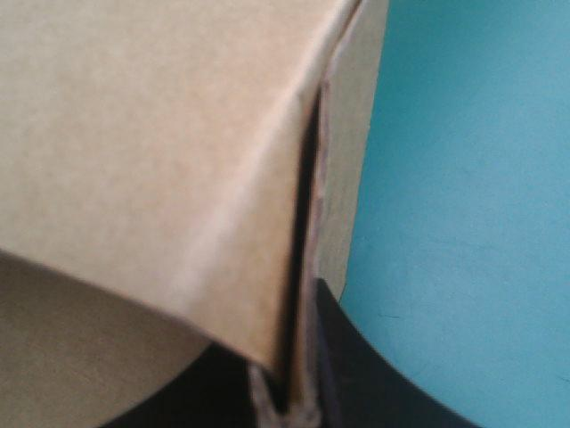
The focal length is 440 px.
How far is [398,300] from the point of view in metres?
0.232

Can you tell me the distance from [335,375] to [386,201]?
0.190 metres

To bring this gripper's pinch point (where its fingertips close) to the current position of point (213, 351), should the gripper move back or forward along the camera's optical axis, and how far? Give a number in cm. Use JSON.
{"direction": "back", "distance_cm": 4.1}

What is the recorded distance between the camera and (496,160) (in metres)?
0.251

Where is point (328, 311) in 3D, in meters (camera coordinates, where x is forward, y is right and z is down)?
(0.098, 0.010, 0.026)

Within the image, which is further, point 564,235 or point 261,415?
point 564,235

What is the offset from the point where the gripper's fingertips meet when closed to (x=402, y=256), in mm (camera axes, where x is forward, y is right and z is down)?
(119, 63, 2)

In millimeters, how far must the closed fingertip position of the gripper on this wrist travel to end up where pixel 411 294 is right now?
130

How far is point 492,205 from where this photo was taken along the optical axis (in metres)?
0.242

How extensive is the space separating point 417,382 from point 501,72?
0.187m

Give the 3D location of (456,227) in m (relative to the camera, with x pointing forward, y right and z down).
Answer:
(0.241, 0.094, 0.019)

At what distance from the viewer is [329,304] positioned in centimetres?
10.2

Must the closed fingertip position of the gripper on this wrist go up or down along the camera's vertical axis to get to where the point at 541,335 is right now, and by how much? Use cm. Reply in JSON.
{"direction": "down", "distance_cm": 3.6}

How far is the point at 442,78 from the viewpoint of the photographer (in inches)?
10.94

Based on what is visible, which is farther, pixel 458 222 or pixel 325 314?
pixel 458 222

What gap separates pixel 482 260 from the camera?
0.232 meters

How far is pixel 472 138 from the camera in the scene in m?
0.259

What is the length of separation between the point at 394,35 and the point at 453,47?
1.56 inches

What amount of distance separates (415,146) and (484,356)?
0.390 ft

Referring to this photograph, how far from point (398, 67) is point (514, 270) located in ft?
0.468

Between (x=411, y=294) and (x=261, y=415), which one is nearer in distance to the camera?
(x=261, y=415)

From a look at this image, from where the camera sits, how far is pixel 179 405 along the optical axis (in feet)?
0.209

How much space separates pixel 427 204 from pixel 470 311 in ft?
0.199

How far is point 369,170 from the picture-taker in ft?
0.869

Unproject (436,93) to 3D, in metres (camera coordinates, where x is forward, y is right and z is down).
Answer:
(0.274, 0.095, -0.062)

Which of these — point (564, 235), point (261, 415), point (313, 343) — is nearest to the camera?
point (261, 415)

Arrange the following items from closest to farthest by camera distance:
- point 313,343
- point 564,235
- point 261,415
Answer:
point 261,415 → point 313,343 → point 564,235
